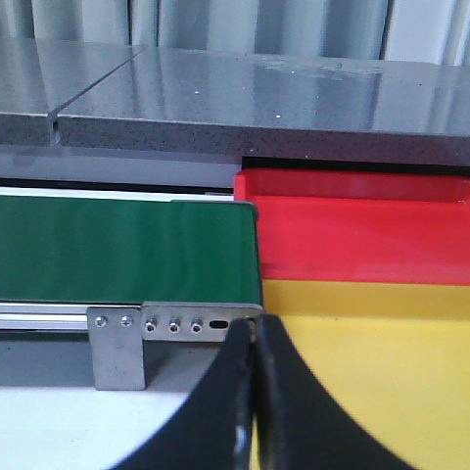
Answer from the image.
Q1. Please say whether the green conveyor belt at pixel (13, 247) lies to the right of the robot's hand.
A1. no

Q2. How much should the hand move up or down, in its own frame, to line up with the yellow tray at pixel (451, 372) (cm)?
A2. down: 15.7cm

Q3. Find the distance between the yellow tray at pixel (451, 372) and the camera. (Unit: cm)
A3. 35.8cm

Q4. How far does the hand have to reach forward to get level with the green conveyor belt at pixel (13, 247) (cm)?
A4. 22.5cm

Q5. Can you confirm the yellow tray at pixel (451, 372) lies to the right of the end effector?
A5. yes

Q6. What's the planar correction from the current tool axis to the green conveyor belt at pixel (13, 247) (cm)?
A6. left: 18.0cm; down: 6.9cm

